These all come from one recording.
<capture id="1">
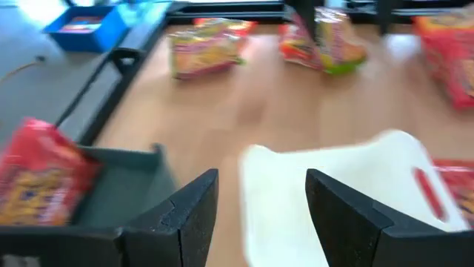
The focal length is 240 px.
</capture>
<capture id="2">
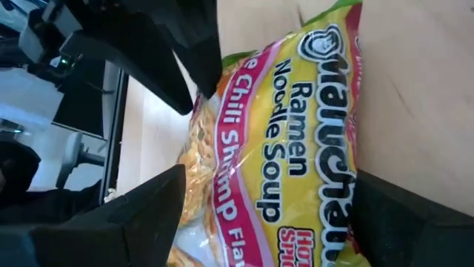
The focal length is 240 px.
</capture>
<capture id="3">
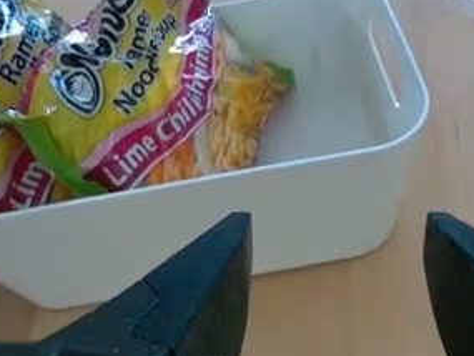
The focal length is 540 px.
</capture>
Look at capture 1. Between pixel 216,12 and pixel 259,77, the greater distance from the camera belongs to pixel 216,12.
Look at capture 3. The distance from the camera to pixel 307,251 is 227 mm.
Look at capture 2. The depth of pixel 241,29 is 200 mm.
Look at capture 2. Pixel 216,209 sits 95 mm from the camera.
